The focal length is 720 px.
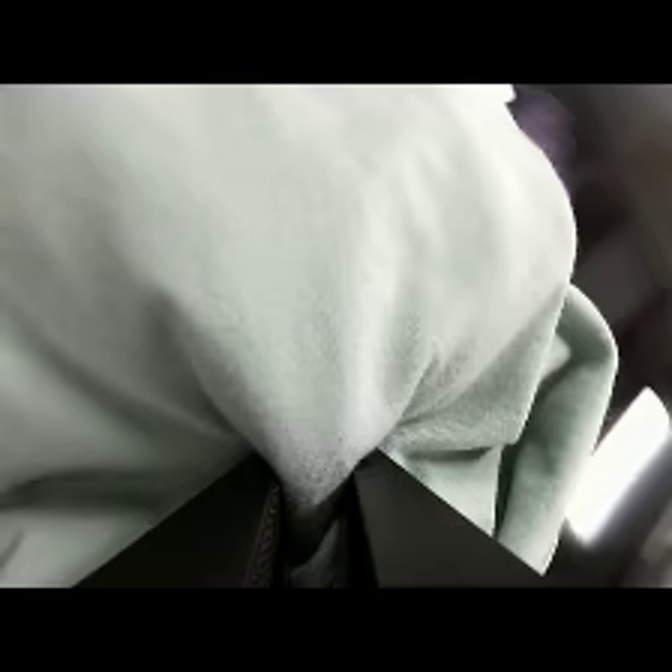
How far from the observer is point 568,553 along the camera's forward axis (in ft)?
1.719

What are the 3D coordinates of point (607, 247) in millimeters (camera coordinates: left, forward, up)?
(-250, 612, 85)

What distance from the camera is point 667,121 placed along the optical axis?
0.707 metres

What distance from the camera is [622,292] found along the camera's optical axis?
0.616m

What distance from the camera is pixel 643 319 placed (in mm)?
630

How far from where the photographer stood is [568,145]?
0.601 m

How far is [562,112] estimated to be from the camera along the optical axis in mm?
603

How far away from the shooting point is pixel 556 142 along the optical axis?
59.0 centimetres

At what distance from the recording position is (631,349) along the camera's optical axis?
0.611m

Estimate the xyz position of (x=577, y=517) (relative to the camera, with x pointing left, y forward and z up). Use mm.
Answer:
(-197, 536, -127)

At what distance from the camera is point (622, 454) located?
0.580 meters
